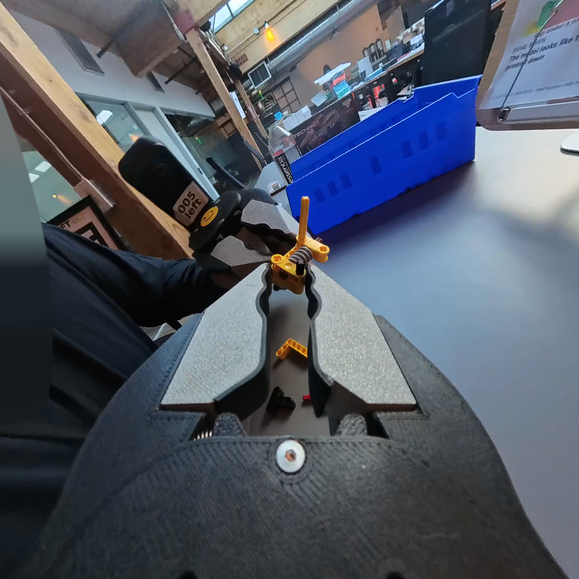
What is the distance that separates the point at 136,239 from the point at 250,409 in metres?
1.191

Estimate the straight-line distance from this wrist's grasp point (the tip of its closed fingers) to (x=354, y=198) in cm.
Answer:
30.2

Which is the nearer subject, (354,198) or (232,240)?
(232,240)

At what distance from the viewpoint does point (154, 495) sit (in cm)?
4.4

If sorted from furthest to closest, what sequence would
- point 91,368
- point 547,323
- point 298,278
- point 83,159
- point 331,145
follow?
point 83,159, point 331,145, point 91,368, point 547,323, point 298,278

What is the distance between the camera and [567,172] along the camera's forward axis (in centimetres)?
25.3

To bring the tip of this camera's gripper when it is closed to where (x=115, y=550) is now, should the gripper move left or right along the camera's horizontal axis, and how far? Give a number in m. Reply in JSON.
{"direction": "left", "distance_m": 0.027}

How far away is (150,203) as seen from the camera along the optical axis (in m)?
1.023

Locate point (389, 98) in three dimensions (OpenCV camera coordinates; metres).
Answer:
(1.590, -3.034, 3.852)

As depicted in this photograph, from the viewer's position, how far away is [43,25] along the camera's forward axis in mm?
2876

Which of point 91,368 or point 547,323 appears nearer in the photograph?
point 547,323

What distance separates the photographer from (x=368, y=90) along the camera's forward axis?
4.174 m

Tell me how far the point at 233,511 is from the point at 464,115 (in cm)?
46.2

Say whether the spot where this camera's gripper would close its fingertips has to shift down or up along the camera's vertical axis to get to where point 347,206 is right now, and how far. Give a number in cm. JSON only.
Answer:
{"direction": "up", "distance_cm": 12.7}

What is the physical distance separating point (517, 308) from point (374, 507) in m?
0.202

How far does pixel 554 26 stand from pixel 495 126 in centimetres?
7.7

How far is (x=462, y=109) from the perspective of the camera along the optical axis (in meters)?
0.321

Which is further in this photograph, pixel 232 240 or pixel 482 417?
pixel 232 240

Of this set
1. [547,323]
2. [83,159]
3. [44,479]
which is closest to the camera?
[547,323]

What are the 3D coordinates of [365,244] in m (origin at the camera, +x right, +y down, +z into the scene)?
(0.107, -0.063, 0.341)

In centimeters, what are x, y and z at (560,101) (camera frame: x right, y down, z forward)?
(23.0, -15.9, 20.6)

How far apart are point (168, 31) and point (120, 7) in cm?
63.2

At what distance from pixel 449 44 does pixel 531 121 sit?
1.561 meters

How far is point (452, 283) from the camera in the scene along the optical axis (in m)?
0.220

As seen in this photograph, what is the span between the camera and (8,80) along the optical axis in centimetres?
75.7

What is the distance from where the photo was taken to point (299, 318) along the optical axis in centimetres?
29.1

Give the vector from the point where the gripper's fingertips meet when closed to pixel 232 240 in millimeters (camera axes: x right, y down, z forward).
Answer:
(-50, -30, 63)
